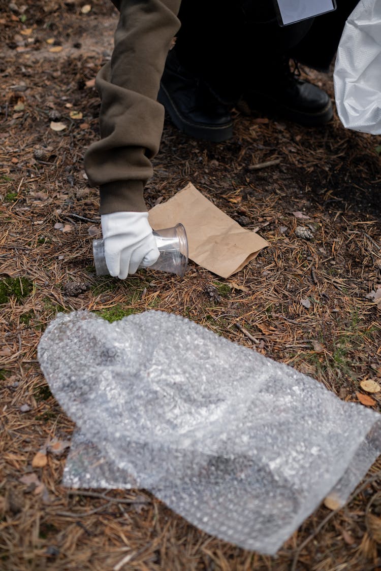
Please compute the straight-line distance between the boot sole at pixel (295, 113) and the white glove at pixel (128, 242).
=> around 23.1 inches
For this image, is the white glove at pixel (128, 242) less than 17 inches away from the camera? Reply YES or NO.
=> NO
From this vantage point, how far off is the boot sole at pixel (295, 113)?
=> around 50.0 inches
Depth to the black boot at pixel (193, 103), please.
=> around 46.8 inches
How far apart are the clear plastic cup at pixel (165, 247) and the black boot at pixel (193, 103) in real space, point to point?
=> around 14.9 inches
